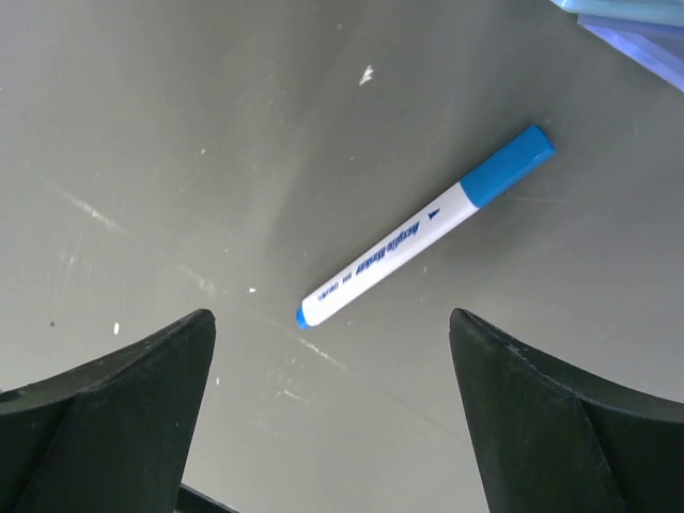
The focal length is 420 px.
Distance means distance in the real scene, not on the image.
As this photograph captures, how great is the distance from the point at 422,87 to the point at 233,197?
0.279ft

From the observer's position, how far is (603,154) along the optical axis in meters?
0.14

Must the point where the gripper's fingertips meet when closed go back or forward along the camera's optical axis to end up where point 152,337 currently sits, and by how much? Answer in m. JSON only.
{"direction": "back", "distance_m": 0.036}

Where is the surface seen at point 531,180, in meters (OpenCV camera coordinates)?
(0.067, -0.028, 0.147)

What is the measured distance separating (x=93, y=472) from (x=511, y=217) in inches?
5.73

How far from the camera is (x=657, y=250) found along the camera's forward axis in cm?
15.2

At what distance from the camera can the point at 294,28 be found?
135 millimetres

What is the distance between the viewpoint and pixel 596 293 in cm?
16.6

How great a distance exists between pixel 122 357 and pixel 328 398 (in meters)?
0.15

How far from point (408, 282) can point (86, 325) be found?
0.593ft

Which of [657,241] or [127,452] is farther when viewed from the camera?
[657,241]

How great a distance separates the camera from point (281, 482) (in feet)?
0.91

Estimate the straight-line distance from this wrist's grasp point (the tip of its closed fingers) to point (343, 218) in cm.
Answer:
4.2

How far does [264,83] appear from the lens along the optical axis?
146 millimetres

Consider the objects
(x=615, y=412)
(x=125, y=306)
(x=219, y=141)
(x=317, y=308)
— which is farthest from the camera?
(x=125, y=306)

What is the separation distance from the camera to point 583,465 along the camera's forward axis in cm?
6.8

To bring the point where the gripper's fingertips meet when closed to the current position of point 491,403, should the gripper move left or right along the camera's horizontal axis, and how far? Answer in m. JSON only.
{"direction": "right", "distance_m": 0.043}

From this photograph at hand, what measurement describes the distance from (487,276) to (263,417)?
0.15 meters

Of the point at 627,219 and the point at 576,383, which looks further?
the point at 627,219

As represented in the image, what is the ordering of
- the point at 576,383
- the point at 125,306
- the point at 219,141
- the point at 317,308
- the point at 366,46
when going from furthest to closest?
1. the point at 125,306
2. the point at 317,308
3. the point at 219,141
4. the point at 366,46
5. the point at 576,383

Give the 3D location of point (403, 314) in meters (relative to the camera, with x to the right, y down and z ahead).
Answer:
(0.028, 0.025, 0.188)

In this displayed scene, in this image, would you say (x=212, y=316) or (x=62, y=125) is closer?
(x=212, y=316)

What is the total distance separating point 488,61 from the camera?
13.0 cm

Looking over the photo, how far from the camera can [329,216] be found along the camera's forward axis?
0.17 m

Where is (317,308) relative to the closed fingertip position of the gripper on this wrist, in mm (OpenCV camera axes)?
(-7, 1, 32)

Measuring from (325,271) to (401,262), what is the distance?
37 millimetres

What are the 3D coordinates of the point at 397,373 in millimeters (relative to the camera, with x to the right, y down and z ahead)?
(27, 56, 208)
